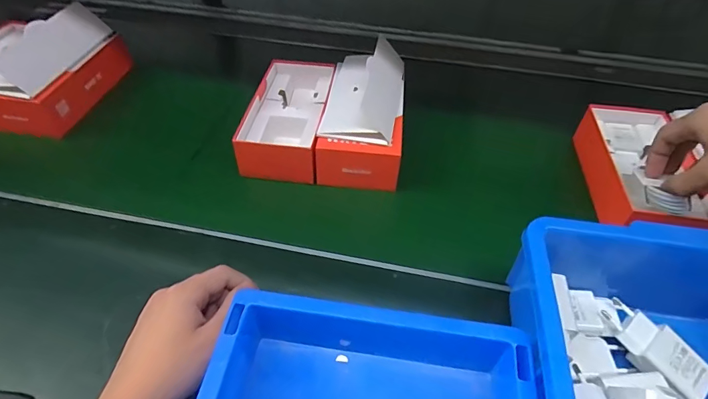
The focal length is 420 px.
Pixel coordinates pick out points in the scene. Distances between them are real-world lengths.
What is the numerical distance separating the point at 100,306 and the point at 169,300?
11.1 cm

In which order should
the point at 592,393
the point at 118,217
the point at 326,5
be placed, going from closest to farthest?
the point at 592,393
the point at 118,217
the point at 326,5

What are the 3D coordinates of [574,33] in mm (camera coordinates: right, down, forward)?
(603, -453, 1141)

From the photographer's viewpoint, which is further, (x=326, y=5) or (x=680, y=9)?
(x=326, y=5)

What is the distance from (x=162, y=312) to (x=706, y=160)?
1.445 feet

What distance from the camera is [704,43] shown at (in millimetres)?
957

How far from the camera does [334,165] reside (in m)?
0.457

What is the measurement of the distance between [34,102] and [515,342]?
1.913 feet

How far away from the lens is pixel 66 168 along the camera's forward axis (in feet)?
1.843

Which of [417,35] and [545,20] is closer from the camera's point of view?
[417,35]

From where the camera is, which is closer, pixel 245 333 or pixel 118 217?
pixel 245 333

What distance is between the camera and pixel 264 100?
53.6 centimetres

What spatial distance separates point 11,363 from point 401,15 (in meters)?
1.264

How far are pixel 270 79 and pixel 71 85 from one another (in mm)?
255

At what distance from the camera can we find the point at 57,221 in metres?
0.432

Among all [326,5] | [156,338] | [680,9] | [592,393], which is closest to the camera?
[592,393]

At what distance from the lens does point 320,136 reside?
452 millimetres

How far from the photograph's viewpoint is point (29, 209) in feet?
1.443

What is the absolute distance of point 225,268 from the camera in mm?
348

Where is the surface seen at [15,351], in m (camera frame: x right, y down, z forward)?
(-0.283, 0.127, 0.349)

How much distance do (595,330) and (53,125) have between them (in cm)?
63.7

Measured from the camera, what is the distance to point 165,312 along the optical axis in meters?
0.307

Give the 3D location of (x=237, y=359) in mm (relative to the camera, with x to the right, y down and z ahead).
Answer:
(-81, 111, 290)
